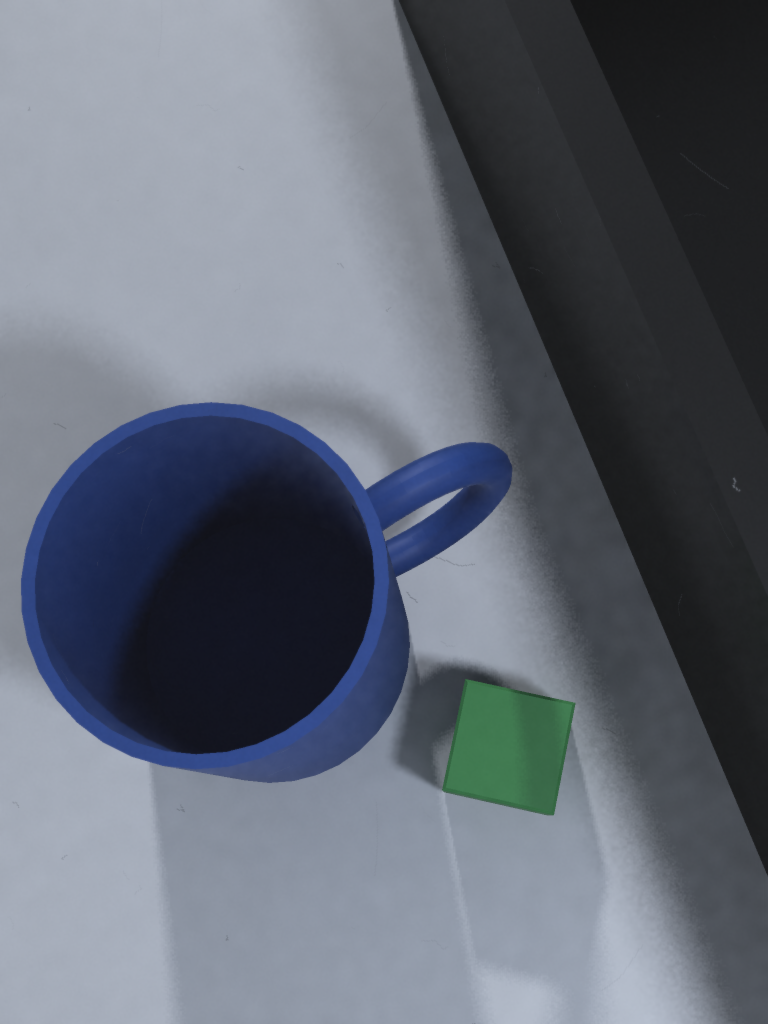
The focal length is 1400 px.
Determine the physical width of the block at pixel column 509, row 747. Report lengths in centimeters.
2.9 cm or so.
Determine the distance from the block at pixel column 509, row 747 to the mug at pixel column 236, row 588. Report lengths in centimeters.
My estimate is 9.2 cm.
